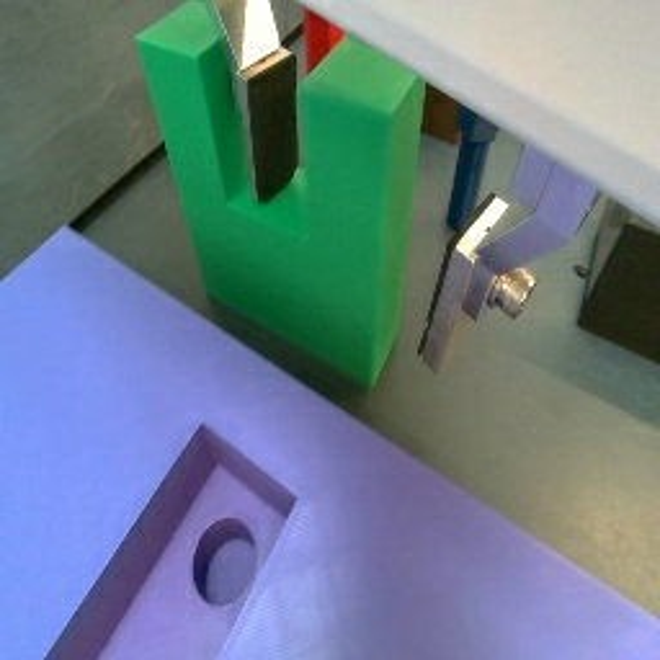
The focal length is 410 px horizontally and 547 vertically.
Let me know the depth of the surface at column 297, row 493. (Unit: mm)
Estimated at 107mm.

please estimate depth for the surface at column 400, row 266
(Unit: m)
I'd say 0.164m.

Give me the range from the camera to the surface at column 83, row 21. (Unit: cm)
Approximately 25.8cm.

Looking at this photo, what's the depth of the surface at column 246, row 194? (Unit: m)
The surface at column 246, row 194 sits about 0.170m away.

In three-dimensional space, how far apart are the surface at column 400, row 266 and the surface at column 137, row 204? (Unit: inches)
About 7.3in apart.

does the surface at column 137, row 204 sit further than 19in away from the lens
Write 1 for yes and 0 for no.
0

